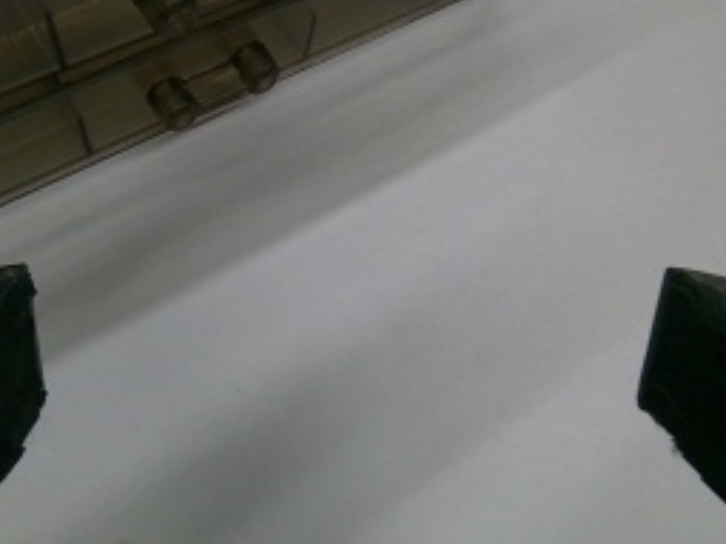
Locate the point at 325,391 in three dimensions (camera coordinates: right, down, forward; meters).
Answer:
(-0.010, 0.031, 0.159)

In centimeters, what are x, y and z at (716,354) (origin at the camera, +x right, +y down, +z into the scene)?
(4.4, 1.0, 8.3)

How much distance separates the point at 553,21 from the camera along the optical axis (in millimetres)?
223

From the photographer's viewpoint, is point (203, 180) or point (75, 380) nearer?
point (75, 380)

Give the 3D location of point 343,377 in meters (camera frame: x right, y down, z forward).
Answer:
(-0.006, 0.027, 0.161)

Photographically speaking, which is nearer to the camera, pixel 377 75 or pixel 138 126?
pixel 138 126

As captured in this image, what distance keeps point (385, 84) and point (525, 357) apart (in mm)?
93

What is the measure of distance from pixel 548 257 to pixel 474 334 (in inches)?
1.39

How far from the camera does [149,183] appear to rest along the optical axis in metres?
0.166

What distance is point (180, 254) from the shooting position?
0.161 meters

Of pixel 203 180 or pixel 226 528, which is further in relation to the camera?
pixel 203 180

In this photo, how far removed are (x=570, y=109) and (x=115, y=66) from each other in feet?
0.474

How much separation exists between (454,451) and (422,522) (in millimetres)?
20

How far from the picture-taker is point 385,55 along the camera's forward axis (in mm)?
200

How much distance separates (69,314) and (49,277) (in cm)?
1.1

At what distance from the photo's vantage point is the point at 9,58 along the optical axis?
11.8cm

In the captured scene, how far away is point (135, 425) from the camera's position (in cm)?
14.4

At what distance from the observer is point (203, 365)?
0.502 ft

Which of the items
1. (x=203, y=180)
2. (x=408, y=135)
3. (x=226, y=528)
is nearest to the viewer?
(x=226, y=528)

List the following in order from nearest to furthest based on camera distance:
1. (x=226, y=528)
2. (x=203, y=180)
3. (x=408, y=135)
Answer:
(x=226, y=528), (x=203, y=180), (x=408, y=135)

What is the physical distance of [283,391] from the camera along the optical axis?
0.512 feet

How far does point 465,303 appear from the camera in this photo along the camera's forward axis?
0.582 feet
